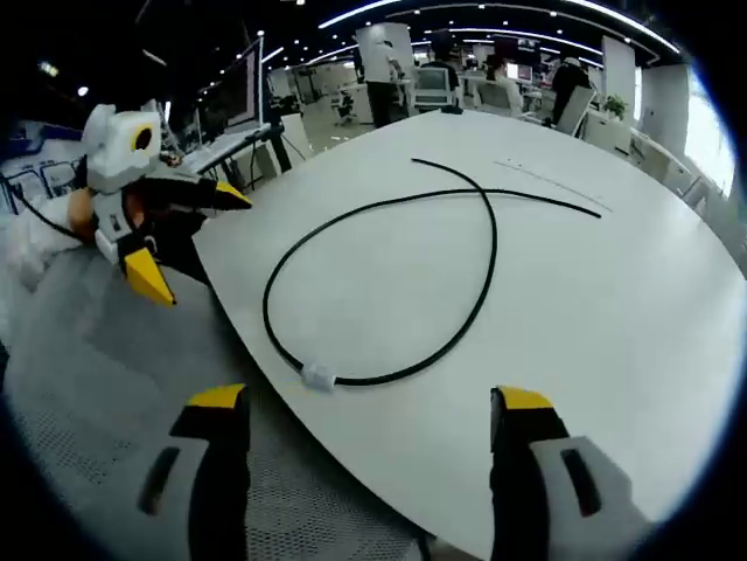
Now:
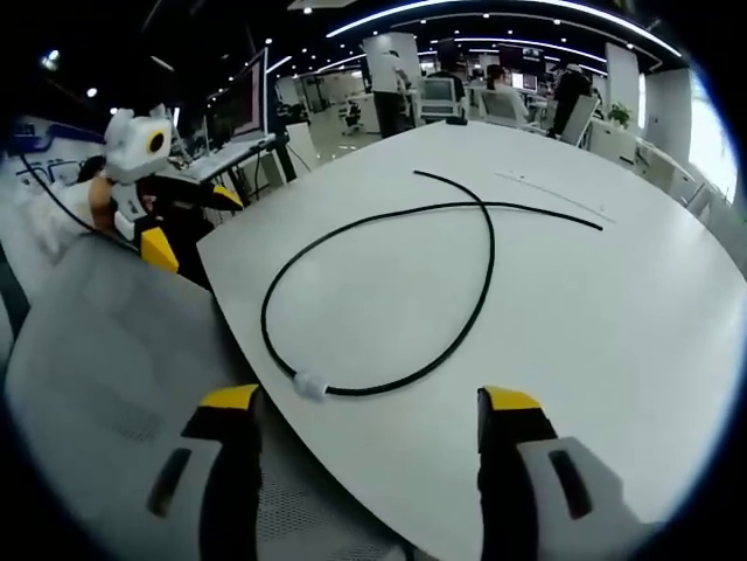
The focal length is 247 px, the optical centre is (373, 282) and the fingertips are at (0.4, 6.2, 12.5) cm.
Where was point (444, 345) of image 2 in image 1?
[449, 334]
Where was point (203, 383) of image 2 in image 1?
[207, 379]
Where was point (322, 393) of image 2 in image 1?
[331, 384]
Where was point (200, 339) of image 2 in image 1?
[197, 336]
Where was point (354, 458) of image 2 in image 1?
[366, 450]
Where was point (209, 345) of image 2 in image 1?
[208, 340]
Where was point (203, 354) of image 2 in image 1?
[202, 350]
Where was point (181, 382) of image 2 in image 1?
[179, 380]
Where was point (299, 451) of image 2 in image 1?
[310, 445]
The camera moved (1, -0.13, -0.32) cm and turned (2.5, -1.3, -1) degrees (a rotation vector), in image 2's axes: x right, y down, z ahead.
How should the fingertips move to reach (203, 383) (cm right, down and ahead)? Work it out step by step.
Same point in image 1: (207, 379)
Lens distortion: too large to triangulate
Depth ~ 19.1 cm
Right of the camera ~ -17.3 cm
Down from the camera ~ 10.4 cm
From the fingertips = (right, down, depth) - fingertips = (-17.3, 10.4, 19.1) - (0.4, 6.2, 12.5) = (-17.7, 4.2, 6.6) cm
Between the fingers? no
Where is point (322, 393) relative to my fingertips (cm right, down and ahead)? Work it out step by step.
Same point in image 1: (331, 384)
Lens distortion: too large to triangulate
Depth ~ 19.7 cm
Right of the camera ~ -4.5 cm
Down from the camera ~ 9.8 cm
From the fingertips = (right, down, depth) - fingertips = (-4.5, 9.8, 19.7) - (0.4, 6.2, 12.5) = (-4.9, 3.6, 7.2) cm
Between the fingers? no
